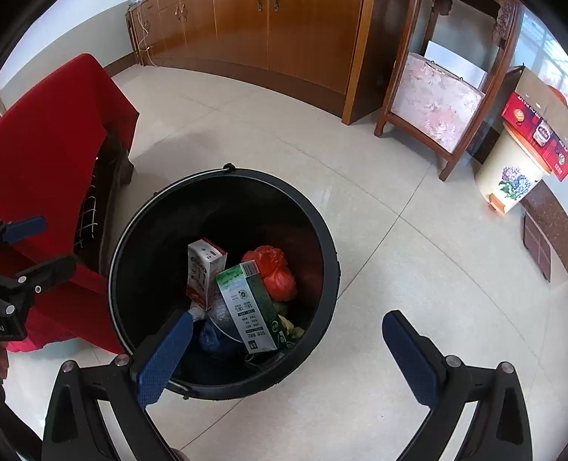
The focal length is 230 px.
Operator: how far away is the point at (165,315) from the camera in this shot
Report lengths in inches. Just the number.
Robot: 10.7
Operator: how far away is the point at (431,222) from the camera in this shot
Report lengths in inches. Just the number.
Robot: 20.8
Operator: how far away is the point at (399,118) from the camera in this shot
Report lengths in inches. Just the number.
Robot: 24.7
